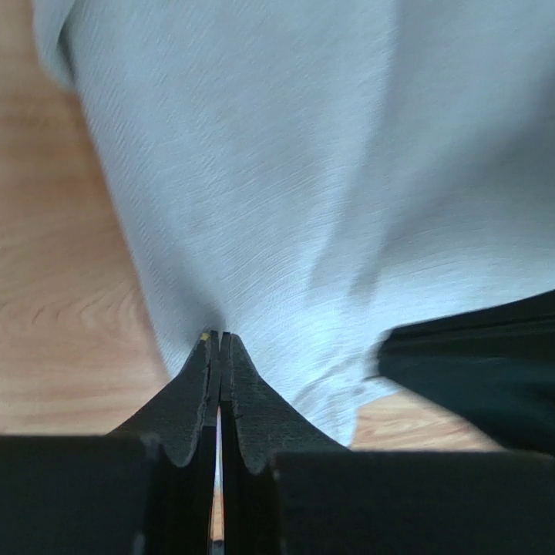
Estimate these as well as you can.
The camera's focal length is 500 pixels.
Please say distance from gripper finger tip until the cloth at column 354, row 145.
76 mm
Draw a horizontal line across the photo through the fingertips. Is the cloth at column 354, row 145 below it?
no
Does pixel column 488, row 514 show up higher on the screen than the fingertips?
no
